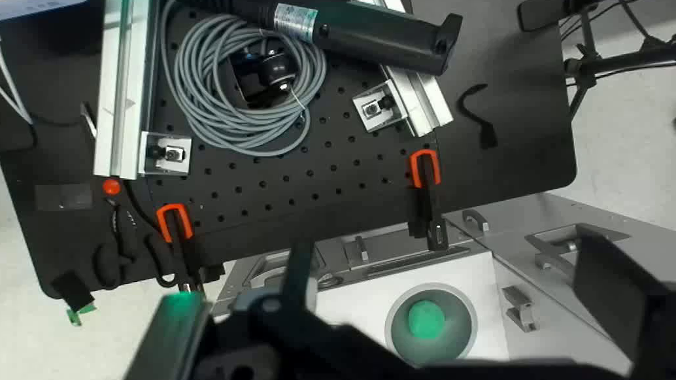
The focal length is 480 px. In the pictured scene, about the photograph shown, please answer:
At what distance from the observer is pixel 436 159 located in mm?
511

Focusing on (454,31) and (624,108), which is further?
(624,108)

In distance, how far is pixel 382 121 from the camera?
1.653 ft

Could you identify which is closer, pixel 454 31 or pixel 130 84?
pixel 454 31

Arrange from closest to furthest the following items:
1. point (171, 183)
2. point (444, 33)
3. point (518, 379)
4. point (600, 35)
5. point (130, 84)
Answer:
point (518, 379), point (444, 33), point (130, 84), point (171, 183), point (600, 35)

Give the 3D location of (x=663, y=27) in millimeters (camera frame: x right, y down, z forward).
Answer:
(805, -403, 1162)

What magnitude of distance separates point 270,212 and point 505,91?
11.36 inches

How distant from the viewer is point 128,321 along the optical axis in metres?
1.24

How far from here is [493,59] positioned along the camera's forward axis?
20.32 inches

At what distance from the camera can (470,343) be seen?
0.83 meters

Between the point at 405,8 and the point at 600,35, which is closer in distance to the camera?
the point at 405,8

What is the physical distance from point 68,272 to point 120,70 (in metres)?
0.23

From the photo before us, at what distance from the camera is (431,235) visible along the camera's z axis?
20.23 inches

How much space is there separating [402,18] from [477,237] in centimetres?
55.3

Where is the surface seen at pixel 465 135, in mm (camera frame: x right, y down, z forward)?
(141, -60, 525)

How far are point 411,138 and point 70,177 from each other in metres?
0.36

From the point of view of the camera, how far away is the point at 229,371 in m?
0.11

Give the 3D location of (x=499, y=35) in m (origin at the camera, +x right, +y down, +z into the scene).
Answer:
(0.174, -0.166, 0.513)

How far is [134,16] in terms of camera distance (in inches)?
18.12

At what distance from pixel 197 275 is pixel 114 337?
2.905 feet

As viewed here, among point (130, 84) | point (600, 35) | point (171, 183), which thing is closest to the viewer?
point (130, 84)

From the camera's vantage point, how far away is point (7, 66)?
49.3 cm

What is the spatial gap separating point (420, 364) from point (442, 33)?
0.61 m
